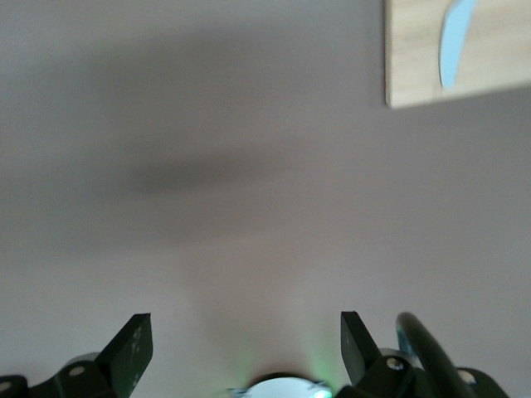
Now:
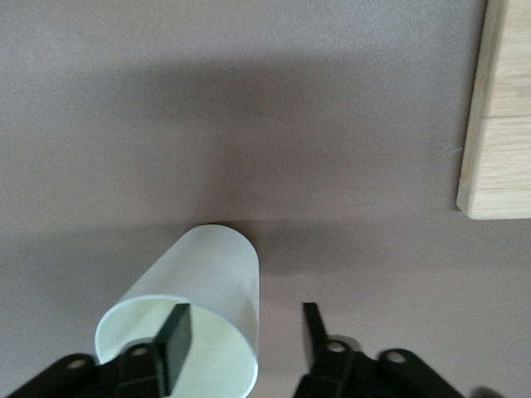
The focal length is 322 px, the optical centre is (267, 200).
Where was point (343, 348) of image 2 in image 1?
on the gripper
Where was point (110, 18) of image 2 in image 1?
[191, 22]
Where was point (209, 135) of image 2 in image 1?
[250, 81]
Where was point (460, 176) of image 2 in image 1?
[385, 85]
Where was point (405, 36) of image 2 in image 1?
[348, 15]
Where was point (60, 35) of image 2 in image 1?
[163, 34]
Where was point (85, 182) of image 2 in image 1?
[177, 120]
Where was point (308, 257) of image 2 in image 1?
[310, 146]
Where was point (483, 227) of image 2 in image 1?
[401, 113]
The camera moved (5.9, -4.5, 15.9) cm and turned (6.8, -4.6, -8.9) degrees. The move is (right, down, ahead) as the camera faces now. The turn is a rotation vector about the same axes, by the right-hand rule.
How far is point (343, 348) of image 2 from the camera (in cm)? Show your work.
In image 1: it moves with the camera, so can't triangulate
Estimated depth ≈ 11.2 cm
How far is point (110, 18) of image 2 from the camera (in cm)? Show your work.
In image 1: (191, 22)
Lens distortion: small
With the camera's turn undone = (191, 22) rotated by (-6.8, 4.6, 8.9) degrees = (245, 64)
Parallax in x = 245 - 110 = 135 px
Pixels from centre = 245 - 267 = -22 px
Depth = (focal length · move right - pixels from centre · move ahead) / parallax = (322 · 5.9 - (-22) · 15.9) / 135 = (1899.8 - (-349.8)) / 135 = 2249.6 / 135 = 16.7 cm
